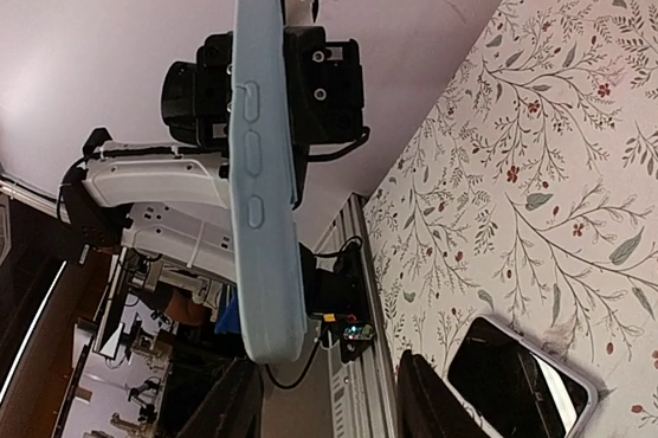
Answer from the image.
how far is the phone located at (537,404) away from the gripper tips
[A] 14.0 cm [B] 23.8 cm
[B]
